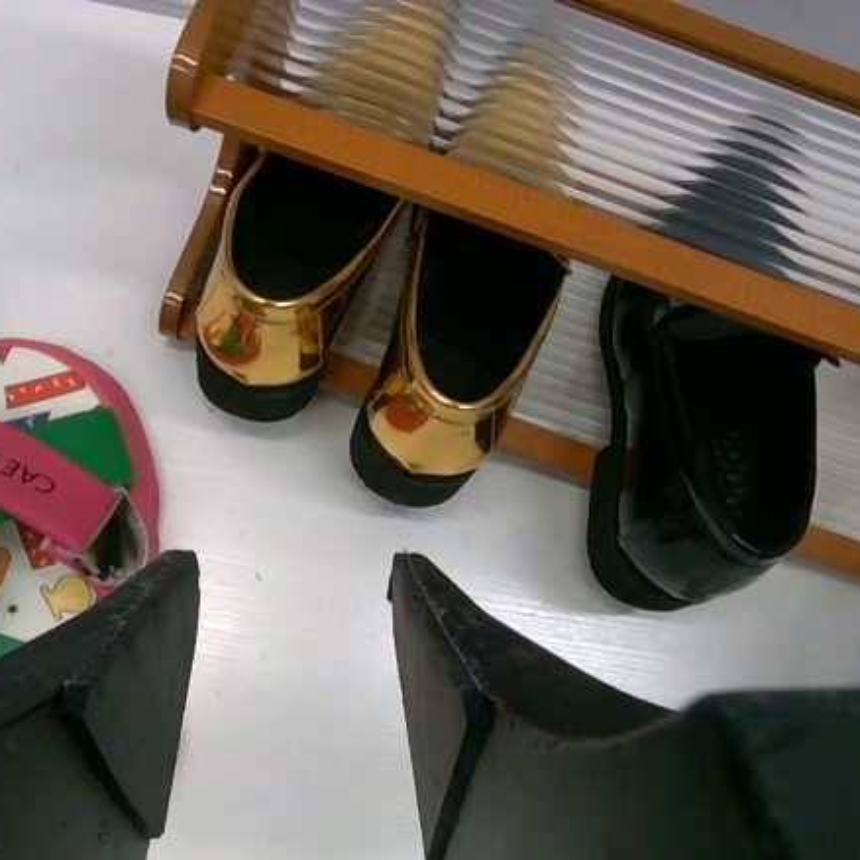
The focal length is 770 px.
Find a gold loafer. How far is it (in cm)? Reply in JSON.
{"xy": [303, 226], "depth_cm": 36.8}
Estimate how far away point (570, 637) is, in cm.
44.0
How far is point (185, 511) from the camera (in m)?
0.432
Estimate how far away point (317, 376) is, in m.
0.399
